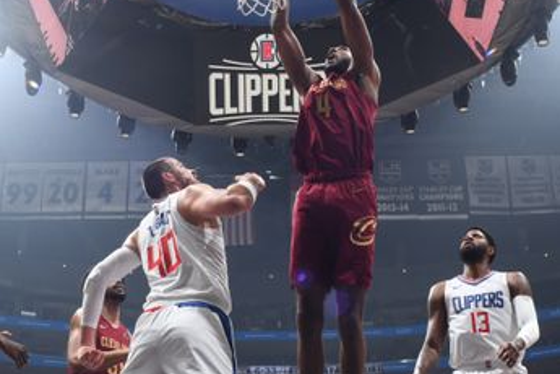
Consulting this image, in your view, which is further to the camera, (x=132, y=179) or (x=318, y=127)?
(x=132, y=179)

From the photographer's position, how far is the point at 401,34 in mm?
8426

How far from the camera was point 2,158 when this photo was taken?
1317 inches

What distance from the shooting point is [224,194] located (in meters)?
4.01

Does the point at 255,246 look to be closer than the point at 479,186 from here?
No

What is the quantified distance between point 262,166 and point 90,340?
26296 mm

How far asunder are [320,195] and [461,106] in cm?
448

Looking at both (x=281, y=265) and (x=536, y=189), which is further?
(x=281, y=265)

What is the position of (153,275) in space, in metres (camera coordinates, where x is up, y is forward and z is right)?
(-0.48, 4.40, -0.68)

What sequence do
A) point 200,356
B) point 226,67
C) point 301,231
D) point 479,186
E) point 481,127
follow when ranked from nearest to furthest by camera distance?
point 200,356 → point 301,231 → point 226,67 → point 479,186 → point 481,127

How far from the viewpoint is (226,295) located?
13.9 feet

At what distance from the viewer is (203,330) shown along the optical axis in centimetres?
410

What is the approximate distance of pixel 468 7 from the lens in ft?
25.9

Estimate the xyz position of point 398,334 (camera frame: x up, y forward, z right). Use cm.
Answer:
(-676, 3791, 544)

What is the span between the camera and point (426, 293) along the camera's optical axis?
39.3 m

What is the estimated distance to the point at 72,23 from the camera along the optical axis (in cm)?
808

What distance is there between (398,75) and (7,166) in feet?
79.4

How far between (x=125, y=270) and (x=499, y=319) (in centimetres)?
278

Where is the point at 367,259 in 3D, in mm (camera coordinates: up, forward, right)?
(-425, 4848, 514)

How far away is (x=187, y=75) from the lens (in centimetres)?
865

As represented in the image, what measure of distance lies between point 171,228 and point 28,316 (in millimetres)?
35568

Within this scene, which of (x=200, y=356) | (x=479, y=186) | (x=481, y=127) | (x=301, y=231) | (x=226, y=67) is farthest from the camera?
(x=481, y=127)

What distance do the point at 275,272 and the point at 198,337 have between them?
36.0 metres
